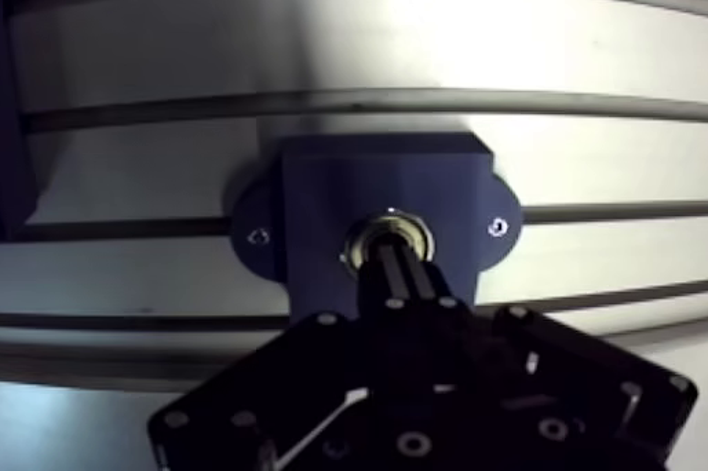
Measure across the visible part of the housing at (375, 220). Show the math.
True size ~ 11.5 cm
Endpoints: (231, 237), (519, 204)
Size in the image = sqrt((519 - 231)**2 + (237 - 204)**2) = 290 px
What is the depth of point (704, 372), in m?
0.249
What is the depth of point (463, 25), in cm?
17.9
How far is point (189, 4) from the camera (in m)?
0.176
